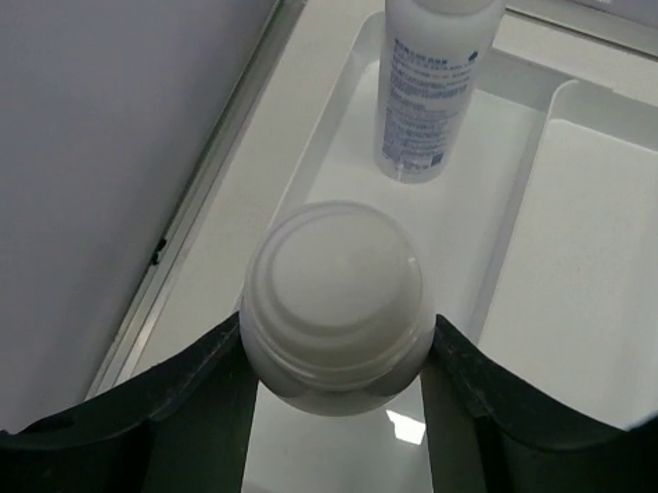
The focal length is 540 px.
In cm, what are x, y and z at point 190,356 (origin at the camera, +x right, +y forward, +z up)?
(-2.7, 10.9, -2.2)

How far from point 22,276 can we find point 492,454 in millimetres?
211

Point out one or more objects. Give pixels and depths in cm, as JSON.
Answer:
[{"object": "white bottle", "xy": [333, 285], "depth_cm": 9.5}]

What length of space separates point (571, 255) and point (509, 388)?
0.21 m

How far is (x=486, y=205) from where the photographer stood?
0.29 metres

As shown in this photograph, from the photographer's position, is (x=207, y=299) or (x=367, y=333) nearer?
(x=367, y=333)

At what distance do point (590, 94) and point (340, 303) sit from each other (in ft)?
0.81

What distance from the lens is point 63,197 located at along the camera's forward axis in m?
0.23

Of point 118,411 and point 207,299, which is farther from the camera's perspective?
point 207,299

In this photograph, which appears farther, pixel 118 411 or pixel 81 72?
pixel 81 72

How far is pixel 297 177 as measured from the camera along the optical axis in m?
0.29

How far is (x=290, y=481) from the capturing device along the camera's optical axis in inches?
9.94

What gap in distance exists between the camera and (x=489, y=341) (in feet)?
0.87

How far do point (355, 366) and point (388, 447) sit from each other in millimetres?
177

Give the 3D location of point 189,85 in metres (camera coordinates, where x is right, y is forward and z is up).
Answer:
(-0.074, 0.297, 0.086)

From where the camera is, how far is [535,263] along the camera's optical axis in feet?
0.91

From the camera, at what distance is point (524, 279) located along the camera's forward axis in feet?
0.90

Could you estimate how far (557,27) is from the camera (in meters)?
0.35
